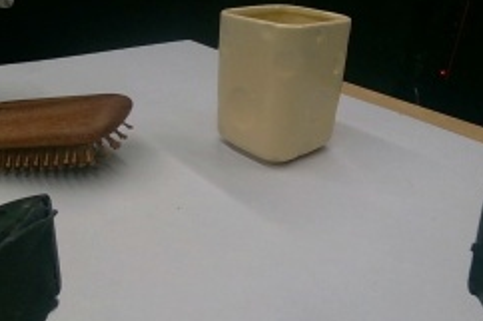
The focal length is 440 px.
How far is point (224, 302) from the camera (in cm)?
22.6
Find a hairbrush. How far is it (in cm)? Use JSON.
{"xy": [38, 134], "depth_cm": 30.2}
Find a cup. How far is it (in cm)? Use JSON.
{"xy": [282, 40], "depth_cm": 30.0}
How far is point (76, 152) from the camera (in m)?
0.313
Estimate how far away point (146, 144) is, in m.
0.379
